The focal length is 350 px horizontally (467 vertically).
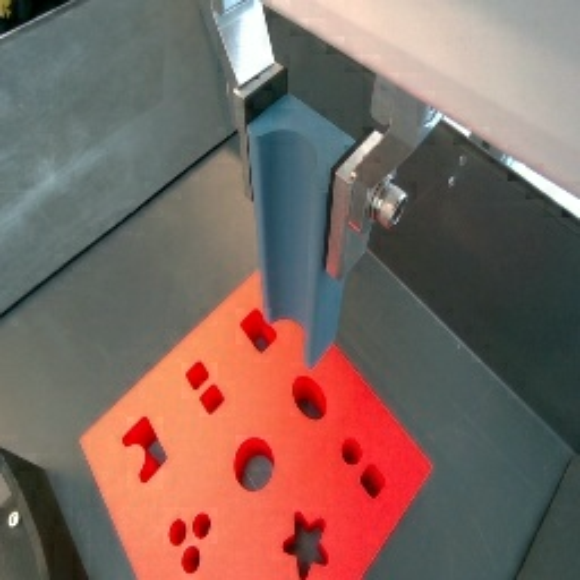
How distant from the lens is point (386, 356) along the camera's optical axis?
404mm

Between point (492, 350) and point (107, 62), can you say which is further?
point (107, 62)

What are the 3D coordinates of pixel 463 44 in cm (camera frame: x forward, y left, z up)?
(6.1, -3.1, 3.2)

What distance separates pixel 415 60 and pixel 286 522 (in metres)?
0.29

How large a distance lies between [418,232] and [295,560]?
272 mm

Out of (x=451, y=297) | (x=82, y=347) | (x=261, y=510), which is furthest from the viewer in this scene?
(x=82, y=347)

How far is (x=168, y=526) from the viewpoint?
0.29 m

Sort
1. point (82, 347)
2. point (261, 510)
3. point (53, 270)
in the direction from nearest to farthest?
point (261, 510), point (82, 347), point (53, 270)

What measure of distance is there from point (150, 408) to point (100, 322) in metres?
0.15

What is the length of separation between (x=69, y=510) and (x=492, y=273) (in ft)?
1.47

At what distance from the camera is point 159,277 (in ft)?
1.50

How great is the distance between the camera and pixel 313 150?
128 millimetres

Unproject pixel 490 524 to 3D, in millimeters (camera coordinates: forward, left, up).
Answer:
(331, -196, -167)

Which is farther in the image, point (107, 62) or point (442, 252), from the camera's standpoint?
point (107, 62)

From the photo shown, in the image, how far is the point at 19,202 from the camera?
1.441 ft

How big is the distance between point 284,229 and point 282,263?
0.061 feet

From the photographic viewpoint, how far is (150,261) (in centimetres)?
46.6

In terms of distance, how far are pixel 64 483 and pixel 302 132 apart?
0.37m

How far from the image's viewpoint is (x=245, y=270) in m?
0.46

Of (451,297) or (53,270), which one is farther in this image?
(53,270)

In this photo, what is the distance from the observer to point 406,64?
0.233ft

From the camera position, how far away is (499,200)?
297 millimetres

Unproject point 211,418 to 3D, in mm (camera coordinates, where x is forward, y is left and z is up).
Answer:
(330, 67, -90)
